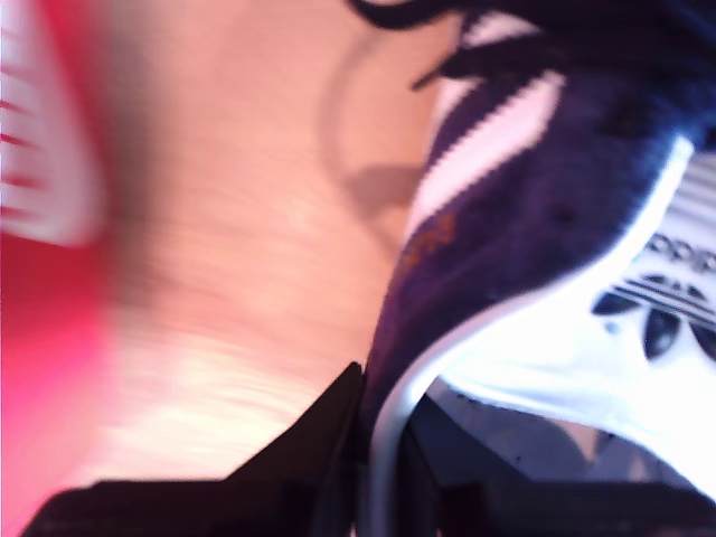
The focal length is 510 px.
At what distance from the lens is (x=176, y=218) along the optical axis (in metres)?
0.201

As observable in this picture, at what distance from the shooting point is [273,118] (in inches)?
7.07

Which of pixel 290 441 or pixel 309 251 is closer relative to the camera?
pixel 290 441

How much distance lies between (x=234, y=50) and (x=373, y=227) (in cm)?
7.7

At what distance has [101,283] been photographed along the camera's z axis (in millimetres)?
204

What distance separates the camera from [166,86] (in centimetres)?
18.3

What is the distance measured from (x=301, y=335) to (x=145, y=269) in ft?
0.230

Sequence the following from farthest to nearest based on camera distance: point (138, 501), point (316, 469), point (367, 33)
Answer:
point (367, 33), point (316, 469), point (138, 501)

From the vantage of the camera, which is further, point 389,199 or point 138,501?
point 389,199

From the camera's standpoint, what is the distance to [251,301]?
20.7 cm

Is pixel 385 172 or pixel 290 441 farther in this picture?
pixel 385 172

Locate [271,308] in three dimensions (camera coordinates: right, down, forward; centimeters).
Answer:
(-3.8, 1.6, 20.6)

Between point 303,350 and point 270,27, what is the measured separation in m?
0.121

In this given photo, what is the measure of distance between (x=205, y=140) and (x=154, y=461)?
156mm

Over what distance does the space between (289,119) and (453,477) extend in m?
0.137

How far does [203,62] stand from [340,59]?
49 mm

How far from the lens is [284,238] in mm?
195

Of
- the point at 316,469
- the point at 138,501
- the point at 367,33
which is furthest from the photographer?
the point at 367,33

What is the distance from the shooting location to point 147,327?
221 millimetres

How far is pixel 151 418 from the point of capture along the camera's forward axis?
23.7cm

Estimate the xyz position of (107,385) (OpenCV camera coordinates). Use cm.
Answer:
(-11.5, 5.2, 22.9)

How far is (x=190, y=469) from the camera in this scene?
0.241 meters

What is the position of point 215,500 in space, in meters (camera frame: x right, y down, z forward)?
(-0.016, 0.025, 0.055)
